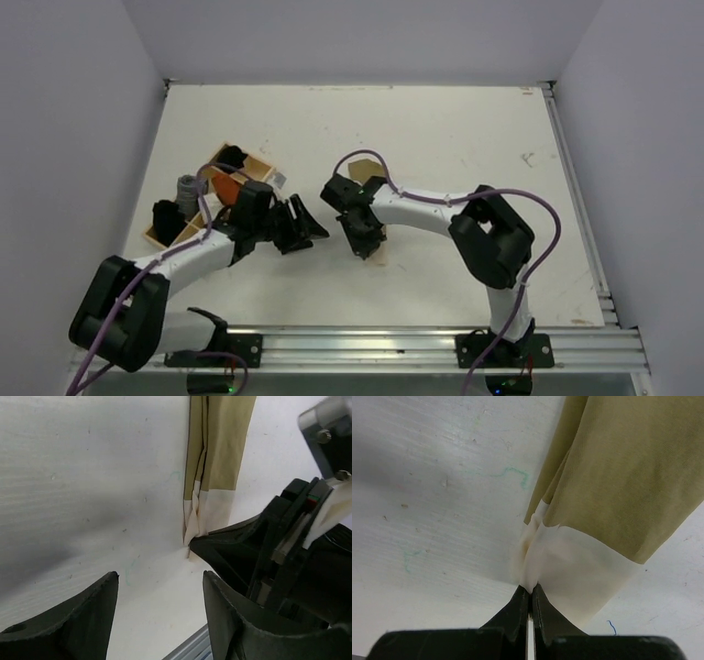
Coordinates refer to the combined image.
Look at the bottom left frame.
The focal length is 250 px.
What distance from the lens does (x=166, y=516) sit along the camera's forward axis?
0.715 ft

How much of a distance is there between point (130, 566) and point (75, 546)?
56 millimetres

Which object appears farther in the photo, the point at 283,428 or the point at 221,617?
the point at 283,428

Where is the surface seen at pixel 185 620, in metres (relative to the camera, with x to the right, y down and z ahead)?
(0.012, 0.119, 0.312)

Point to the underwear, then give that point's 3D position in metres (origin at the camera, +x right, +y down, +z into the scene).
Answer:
(221,443), at (0.041, -0.076, 0.222)

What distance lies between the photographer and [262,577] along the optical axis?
0.166 metres

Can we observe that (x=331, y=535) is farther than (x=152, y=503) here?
No

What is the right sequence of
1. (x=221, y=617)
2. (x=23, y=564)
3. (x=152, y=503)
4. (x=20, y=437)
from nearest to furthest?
1. (x=221, y=617)
2. (x=20, y=437)
3. (x=23, y=564)
4. (x=152, y=503)

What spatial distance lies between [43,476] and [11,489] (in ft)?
0.055

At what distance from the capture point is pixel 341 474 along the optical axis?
0.112m

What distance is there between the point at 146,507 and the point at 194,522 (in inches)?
2.65

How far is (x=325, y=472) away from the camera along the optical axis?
0.387 ft

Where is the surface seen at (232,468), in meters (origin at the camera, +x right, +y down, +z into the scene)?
(0.058, -0.061, 0.253)

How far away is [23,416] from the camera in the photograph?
4.60 inches

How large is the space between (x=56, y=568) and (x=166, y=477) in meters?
0.107

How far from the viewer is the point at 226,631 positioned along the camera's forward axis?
0.291ft

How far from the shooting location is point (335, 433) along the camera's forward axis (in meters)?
0.104

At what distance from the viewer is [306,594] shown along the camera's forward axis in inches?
6.16
